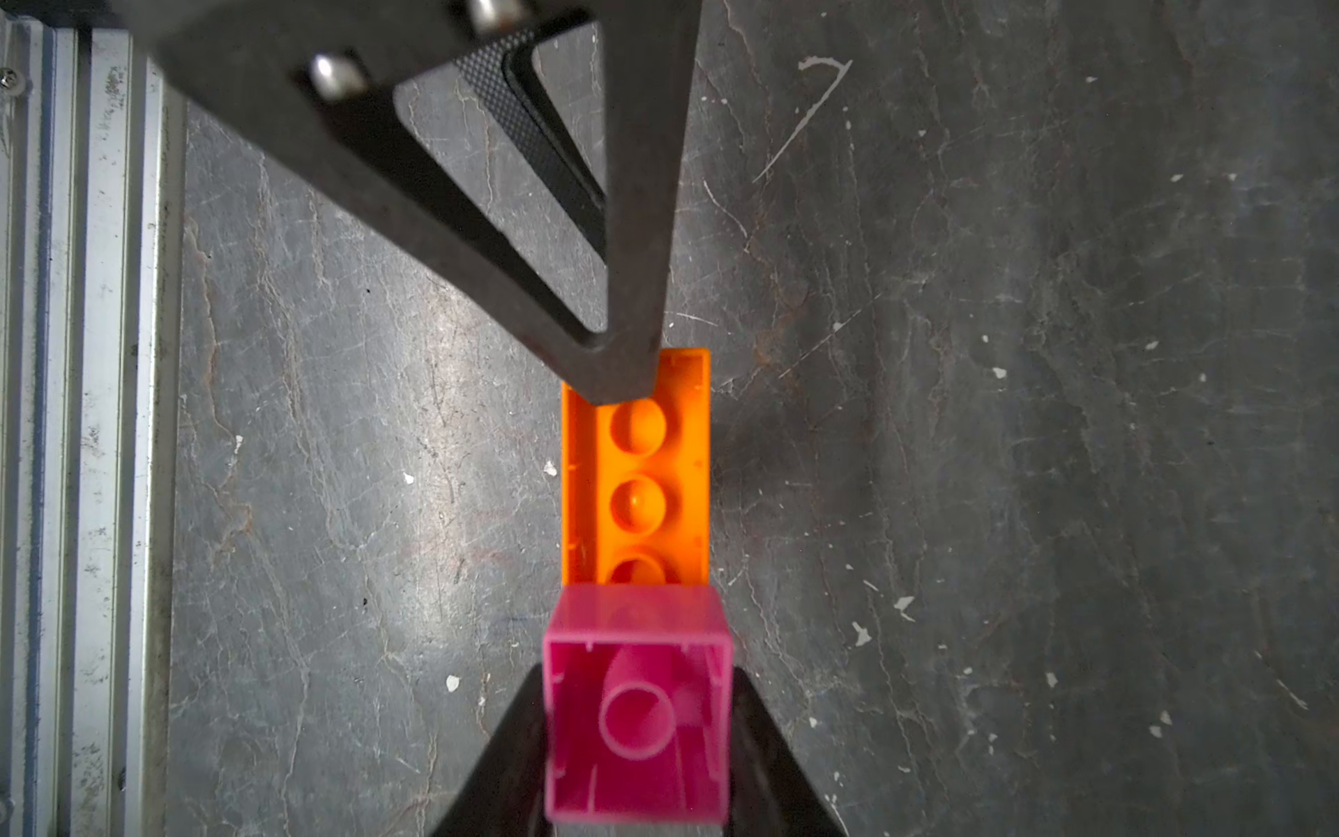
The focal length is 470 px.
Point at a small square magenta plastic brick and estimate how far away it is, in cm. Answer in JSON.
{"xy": [639, 649], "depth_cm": 8.4}
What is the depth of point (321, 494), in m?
0.238
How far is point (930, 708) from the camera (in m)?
0.226
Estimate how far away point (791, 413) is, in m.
0.226
